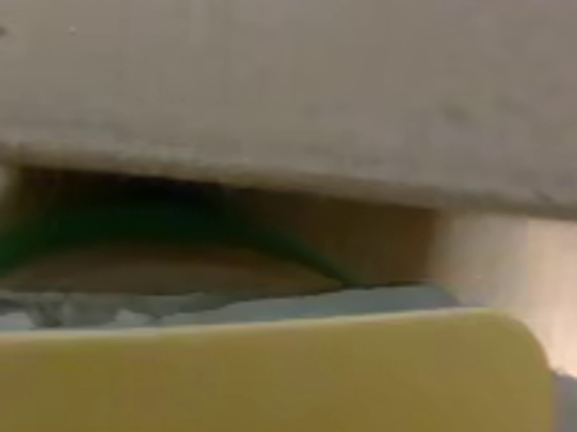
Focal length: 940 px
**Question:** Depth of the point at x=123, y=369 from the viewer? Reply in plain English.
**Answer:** Seen from the camera, the point at x=123, y=369 lies at a depth of 2.6 inches.

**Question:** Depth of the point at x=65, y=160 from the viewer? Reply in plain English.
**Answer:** Seen from the camera, the point at x=65, y=160 lies at a depth of 2.9 inches.

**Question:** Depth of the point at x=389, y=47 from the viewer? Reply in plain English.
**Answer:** Seen from the camera, the point at x=389, y=47 lies at a depth of 3.2 inches.

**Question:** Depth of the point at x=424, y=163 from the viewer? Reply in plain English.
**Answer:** Seen from the camera, the point at x=424, y=163 lies at a depth of 3.0 inches.

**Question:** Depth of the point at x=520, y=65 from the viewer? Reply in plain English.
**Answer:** Seen from the camera, the point at x=520, y=65 lies at a depth of 3.2 inches.

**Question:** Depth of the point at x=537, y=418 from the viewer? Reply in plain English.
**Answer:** Seen from the camera, the point at x=537, y=418 lies at a depth of 3.0 inches.

